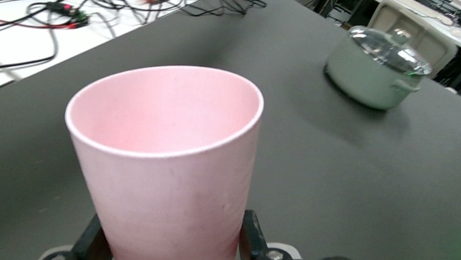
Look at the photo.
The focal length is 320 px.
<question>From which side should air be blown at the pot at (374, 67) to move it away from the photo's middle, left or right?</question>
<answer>Left.</answer>
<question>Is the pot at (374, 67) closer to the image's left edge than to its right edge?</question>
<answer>No.</answer>
